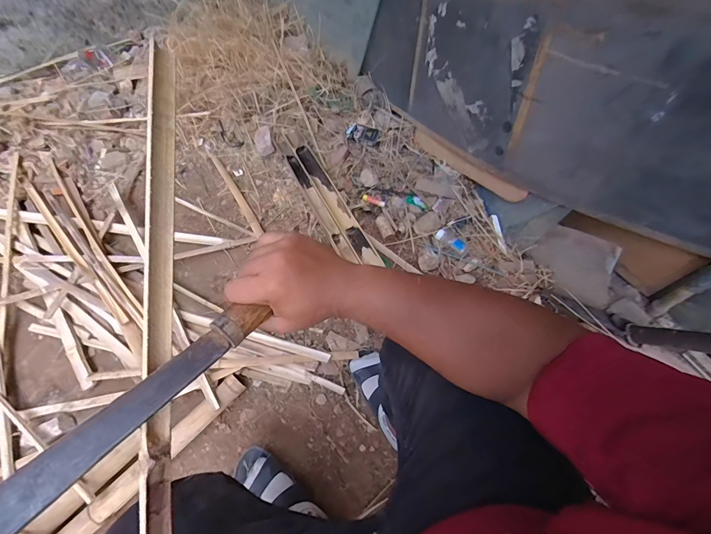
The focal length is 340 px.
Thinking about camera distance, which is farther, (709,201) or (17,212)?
(17,212)

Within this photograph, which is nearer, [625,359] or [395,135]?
[625,359]

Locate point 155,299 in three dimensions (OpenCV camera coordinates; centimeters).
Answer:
(-17.9, 2.9, 30.6)

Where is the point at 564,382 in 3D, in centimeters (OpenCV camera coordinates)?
(17.9, 9.8, 29.1)

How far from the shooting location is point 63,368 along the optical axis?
2.832 ft

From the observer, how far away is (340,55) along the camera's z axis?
1373 mm

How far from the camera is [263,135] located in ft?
3.870

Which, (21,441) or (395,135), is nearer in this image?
(21,441)

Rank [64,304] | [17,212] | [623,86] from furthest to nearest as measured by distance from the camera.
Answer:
[17,212] → [64,304] → [623,86]

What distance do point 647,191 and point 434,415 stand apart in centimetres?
72.5

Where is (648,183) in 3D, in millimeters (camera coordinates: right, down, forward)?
(644, -182, 748)

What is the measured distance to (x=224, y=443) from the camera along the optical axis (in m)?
0.783

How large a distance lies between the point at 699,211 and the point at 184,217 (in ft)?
4.338

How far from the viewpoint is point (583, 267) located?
89.5 cm

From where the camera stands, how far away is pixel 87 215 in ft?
3.486

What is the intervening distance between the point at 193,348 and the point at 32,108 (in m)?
1.627

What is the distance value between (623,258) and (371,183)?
70.8 centimetres

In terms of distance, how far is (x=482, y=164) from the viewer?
94.9cm

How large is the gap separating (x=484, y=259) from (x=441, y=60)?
568mm

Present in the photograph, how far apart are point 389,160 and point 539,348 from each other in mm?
915

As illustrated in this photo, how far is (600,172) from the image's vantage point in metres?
0.797

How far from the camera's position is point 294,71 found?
1.316 meters

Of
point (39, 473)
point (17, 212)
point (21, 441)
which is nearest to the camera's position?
point (39, 473)
